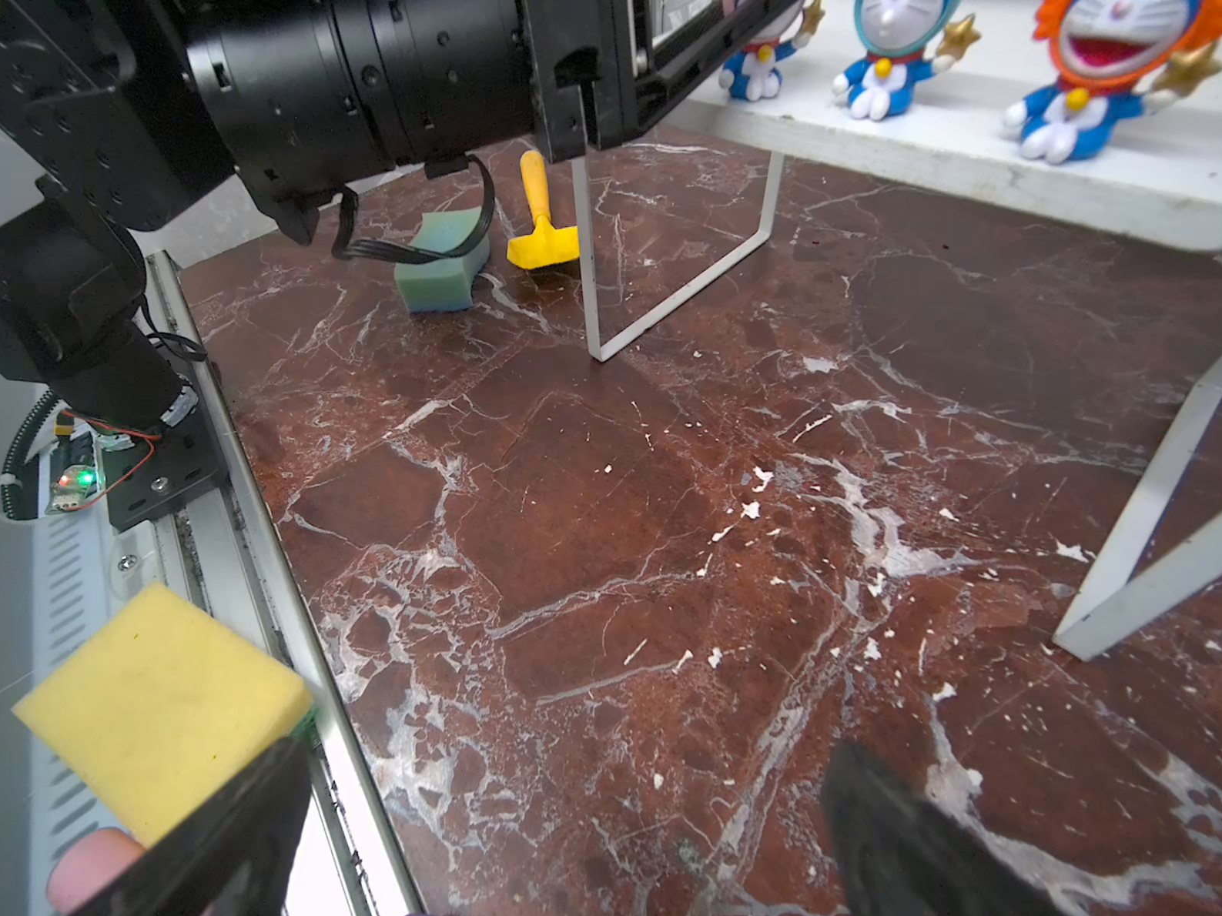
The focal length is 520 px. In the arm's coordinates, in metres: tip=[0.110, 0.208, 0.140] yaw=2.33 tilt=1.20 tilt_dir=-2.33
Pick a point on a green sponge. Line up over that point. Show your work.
Green sponge: pixel (436, 283)
Going straight down, the gripper lands at: (608, 866)
Offset right in the image ≈ -0.111 m
Offset up in the image ≈ 0.363 m
Image right, in the arm's axes = (cos(yaw), sin(yaw)) = (cos(2.33), sin(2.33)) = (-0.688, 0.725)
Image up, in the arm's axes = (-sin(yaw), cos(yaw)) = (-0.725, -0.688)
Move = offset right · image right + offset up · image up = -0.111 · (-0.688, 0.725) + 0.363 · (-0.725, -0.688) = (-0.187, -0.330) m
Goal = tip + move = (0.110, 0.208) + (-0.187, -0.330) = (-0.077, -0.122) m
Distance to move = √((-0.187)² + (-0.330)²) = 0.379 m
Already lined up (within 0.02 m)? 0.379 ≥ 0.02, so no
